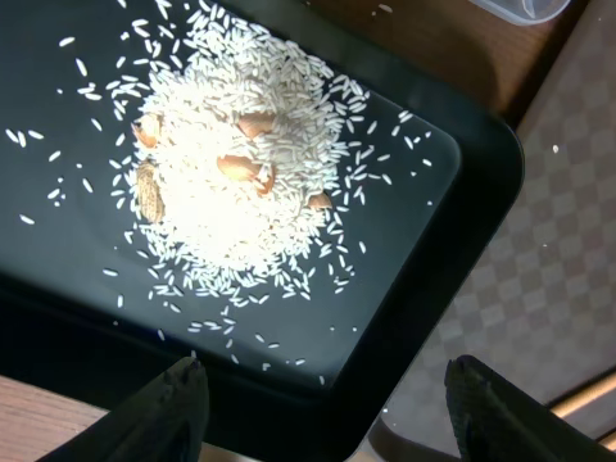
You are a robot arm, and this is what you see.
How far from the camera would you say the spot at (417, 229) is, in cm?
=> 21.0 cm
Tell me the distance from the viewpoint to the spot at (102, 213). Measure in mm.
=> 199 mm
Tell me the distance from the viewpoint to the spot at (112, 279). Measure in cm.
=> 20.8 cm
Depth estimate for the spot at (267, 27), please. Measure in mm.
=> 178 mm
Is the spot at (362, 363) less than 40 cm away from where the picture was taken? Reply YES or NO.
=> YES
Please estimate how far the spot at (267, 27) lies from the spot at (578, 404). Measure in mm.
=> 275 mm
